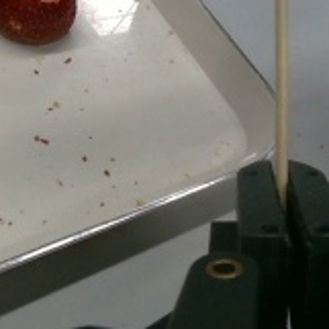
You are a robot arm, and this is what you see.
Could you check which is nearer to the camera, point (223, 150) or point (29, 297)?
point (29, 297)
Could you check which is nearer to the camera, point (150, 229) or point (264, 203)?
point (264, 203)
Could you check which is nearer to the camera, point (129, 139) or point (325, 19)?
point (129, 139)
